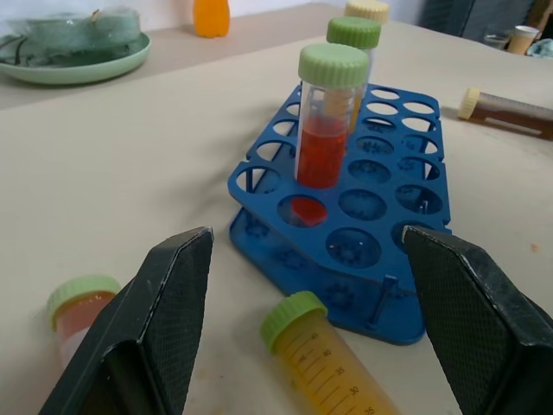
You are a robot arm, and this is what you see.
Question: What's the camera depth reading for the surface at (260, 239)?
Answer: ~21.3 centimeters

Question: Is the distance from the camera to the surface at (428, 109) greater than the distance to the surface at (181, 277)? Write 1 for yes and 0 for no.
Answer: 1

Question: Let me check the distance from the surface at (437, 188) to the surface at (181, 277).
Answer: ~16.9 centimeters

Question: Looking from the camera, how much further away is the surface at (541, 16) than the surface at (437, 188)?
Answer: ~91.2 centimeters

Question: What's the range from the camera to the surface at (346, 53)?
Answer: ~16.1 centimeters

